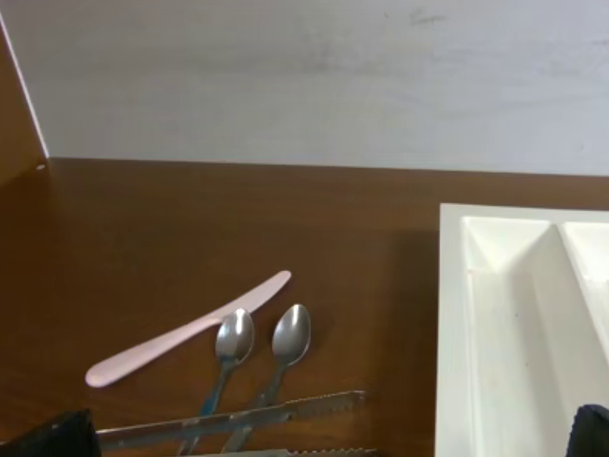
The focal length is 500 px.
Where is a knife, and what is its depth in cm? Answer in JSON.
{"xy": [111, 370], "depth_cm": 34.5}
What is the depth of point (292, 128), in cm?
61.0
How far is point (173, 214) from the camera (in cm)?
53.9
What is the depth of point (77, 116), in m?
0.659
